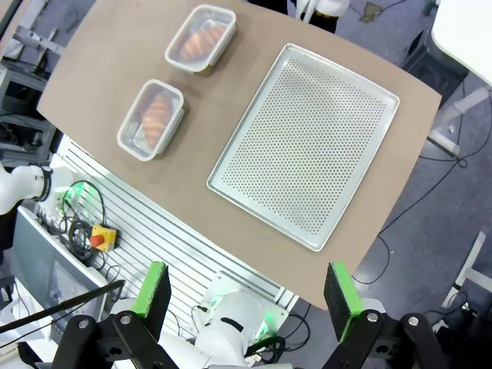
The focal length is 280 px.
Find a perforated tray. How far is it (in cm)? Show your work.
Location: (293, 164)
Opposite edges: (245, 111), (362, 177)
Apparent size = √((362 − 245)² + (177 − 111)²) = 134 px
Physical size ≈ 30.9 cm
Depth = focal length × physical size / apparent size = 280 × 30.9 / 134 = 64.6 cm
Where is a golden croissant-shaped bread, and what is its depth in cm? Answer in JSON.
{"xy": [202, 41], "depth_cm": 67.4}
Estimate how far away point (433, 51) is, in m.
0.95
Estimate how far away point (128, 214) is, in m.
0.87
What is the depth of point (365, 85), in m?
0.58
